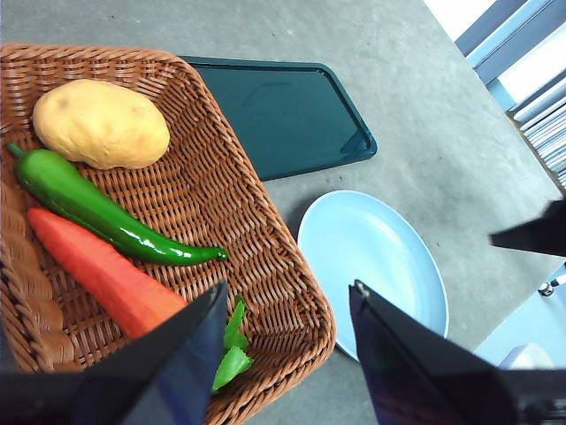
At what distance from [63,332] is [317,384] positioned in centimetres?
20.4

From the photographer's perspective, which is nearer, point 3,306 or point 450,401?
point 450,401

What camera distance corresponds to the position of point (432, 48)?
2.889 ft

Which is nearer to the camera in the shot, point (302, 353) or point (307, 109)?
point (302, 353)

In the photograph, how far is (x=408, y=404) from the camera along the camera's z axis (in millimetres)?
87

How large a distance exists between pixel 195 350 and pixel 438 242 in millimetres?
499

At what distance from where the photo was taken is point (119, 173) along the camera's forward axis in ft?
1.09

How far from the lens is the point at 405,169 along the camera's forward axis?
58.9cm

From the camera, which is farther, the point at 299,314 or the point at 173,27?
the point at 173,27

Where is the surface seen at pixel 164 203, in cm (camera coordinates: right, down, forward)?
(-10.6, -0.8, 34.2)

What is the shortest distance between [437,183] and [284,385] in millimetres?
452

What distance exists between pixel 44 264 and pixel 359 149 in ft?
1.31

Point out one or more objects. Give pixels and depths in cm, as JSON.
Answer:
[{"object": "green pepper", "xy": [102, 213], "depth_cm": 28.3}, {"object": "carrot", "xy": [102, 269], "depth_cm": 26.4}]

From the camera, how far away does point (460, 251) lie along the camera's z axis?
0.56m

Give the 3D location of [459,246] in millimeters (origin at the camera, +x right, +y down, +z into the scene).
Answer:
(239, 47, 567)

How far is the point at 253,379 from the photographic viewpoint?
26.2cm

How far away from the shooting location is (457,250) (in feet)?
1.84

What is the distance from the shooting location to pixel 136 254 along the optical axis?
11.58 inches
